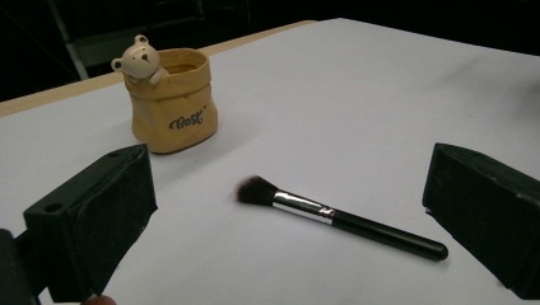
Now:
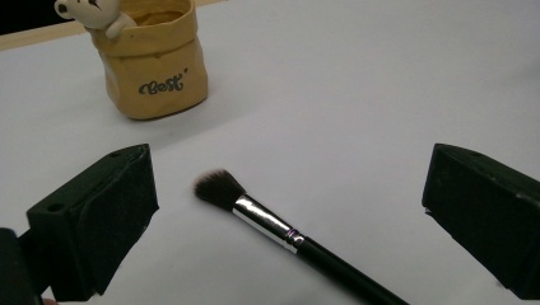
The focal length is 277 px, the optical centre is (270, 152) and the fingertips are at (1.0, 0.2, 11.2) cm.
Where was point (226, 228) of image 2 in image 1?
[268, 220]
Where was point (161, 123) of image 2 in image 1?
[183, 154]
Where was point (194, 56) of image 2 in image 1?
[210, 96]
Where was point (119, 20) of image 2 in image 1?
[159, 71]
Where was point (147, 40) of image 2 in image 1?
[179, 84]
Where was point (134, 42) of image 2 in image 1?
[170, 86]
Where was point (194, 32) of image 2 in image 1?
[209, 78]
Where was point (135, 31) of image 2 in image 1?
[171, 77]
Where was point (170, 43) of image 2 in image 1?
[195, 86]
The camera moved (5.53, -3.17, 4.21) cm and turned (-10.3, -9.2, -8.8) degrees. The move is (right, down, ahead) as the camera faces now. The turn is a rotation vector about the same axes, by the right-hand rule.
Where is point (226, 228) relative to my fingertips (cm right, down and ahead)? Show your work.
Same point in image 1: (268, 220)
Lens distortion: small
Corrected for the turn = (268, 220) rotated by (10.3, 9.2, 8.8) degrees = (306, 172)
Shift in x = 306 - 226 = 80 px
Pixels from centre = 306 - 270 = 36 px
Depth = (focal length × move right - pixels from centre × move ahead) / shift = (277 × 5.53 - 36 × 4.21) / 80 = (1531.81 - 151.56) / 80 = 1380.25 / 80 = 17.3 cm
Right of the camera = (x - centre x) × depth / focal length = (226 - 270) × 17.3 / 277 = -2.7 cm
Down from the camera = (y - centre y) × depth / focal length = (228 - 152) × 17.3 / 277 = 4.7 cm
From the fingertips = (right, down, depth) - fingertips = (-2.7, 4.7, 17.3) - (1.0, 0.2, 11.2) = (-3.7, 4.5, 6.1) cm
Between the fingers? no
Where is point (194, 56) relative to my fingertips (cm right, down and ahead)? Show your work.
Same point in image 1: (210, 96)
Lens distortion: small
Corrected for the turn = (210, 96) rotated by (10.3, 9.2, 8.8) degrees = (267, 38)
Shift in x = 267 - 194 = 73 px
Pixels from centre = 267 - 270 = -3 px
Depth = (focal length × move right - pixels from centre × move ahead) / shift = (277 × 5.53 - (-3) × 4.21) / 73 = (1531.81 - (-12.63)) / 73 = 1544.44 / 73 = 21.2 cm
Right of the camera = (x - centre x) × depth / focal length = (194 - 270) × 21.2 / 277 = -5.8 cm
Down from the camera = (y - centre y) × depth / focal length = (56 - 152) × 21.2 / 277 = -7.3 cm
From the fingertips = (right, down, depth) - fingertips = (-5.8, -7.3, 21.2) - (1.0, 0.2, 11.2) = (-6.8, -7.5, 10.0) cm
Between the fingers? no
